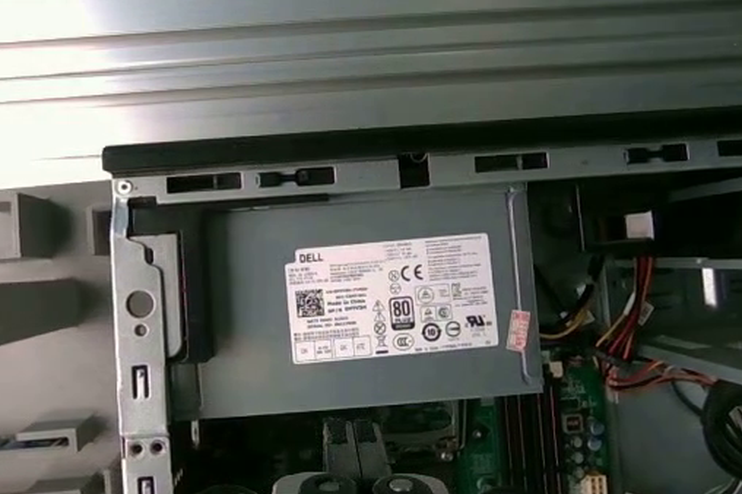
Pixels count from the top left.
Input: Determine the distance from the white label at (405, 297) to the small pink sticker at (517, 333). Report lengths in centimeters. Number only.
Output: 4.5
